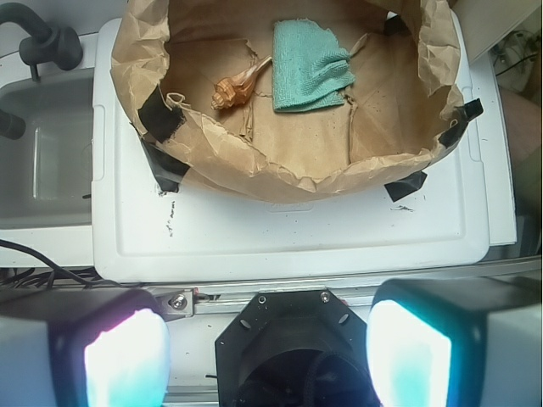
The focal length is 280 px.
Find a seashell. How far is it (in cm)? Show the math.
Position in the image: (237, 84)
Edge pixels: (237, 74), (249, 98)
Size in pixels = √((249 − 237)² + (98 − 74)²) = 27 px
Physical size ≈ 2.6 cm
Distance from the camera = focal length × physical size ÷ size in pixels = 280 × 2.6 ÷ 27 = 27.0 cm
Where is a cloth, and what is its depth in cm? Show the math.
Position in the image: (306, 64)
Edge pixels: (313, 21), (313, 109)
Size in pixels = 109 − 21 = 88 px
Physical size ≈ 9.2 cm
Distance from the camera = focal length × physical size ÷ size in pixels = 280 × 9.2 ÷ 88 = 29.3 cm
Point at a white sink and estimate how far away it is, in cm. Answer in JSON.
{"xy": [50, 161], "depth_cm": 36.8}
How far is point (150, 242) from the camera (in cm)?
28.9
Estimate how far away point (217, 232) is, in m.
0.29
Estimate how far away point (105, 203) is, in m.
0.29
